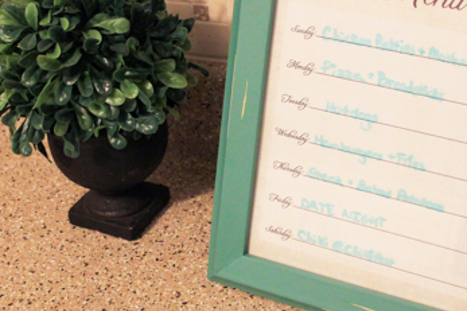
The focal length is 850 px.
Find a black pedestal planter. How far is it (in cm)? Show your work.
Pixel: (115, 183)
Endpoints: (49, 150), (164, 206)
Apparent size = √((164 − 49)² + (206 − 150)²) = 128 px
Physical size ≈ 10.0 cm
Distance = focal length × physical size / apparent size = 850 × 10.0 / 128 = 66.4 cm
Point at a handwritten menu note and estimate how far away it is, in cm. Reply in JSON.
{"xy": [409, 109], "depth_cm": 53.9}
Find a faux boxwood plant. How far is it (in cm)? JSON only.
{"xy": [80, 53], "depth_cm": 58.6}
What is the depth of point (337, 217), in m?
0.574
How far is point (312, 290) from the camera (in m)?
0.585
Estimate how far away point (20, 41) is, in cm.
58.7
